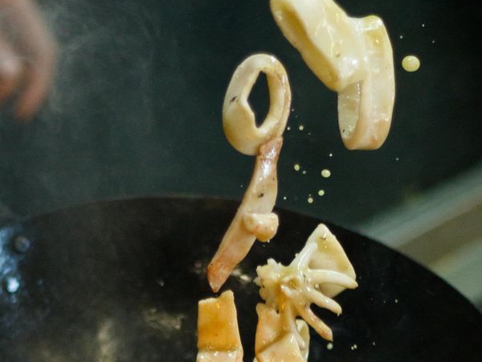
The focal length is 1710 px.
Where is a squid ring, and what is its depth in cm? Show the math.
Position in the image: (243, 109)
Opposite edges: (243, 153), (268, 54)
Apparent size = √((268 − 243)² + (153 − 54)²) = 102 px
Actual size ≈ 5.6 cm
Distance = focal length × actual size / apparent size = 1710 × 5.6 / 102 = 93.9 cm
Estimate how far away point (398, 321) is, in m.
1.071
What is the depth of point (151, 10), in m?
1.359
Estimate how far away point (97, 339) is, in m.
1.137
